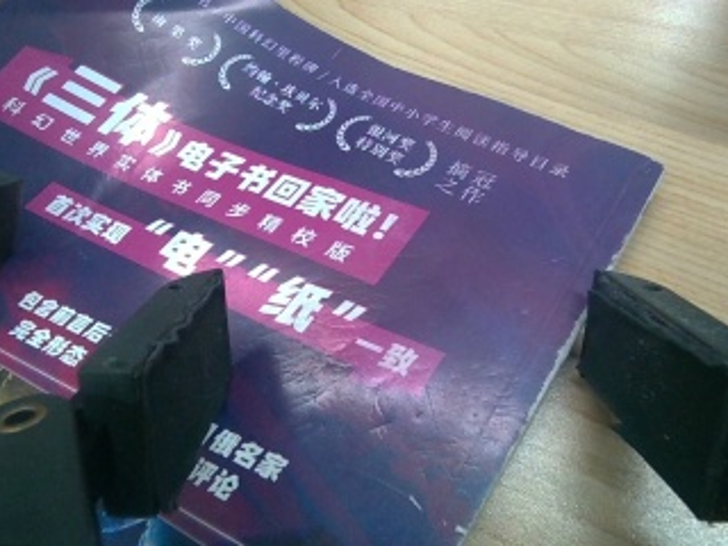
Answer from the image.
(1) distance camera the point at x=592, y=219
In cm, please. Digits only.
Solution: 11.1
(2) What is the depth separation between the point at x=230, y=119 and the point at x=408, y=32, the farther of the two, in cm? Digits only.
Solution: 3.0
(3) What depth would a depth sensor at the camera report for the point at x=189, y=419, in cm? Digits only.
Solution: 7.3
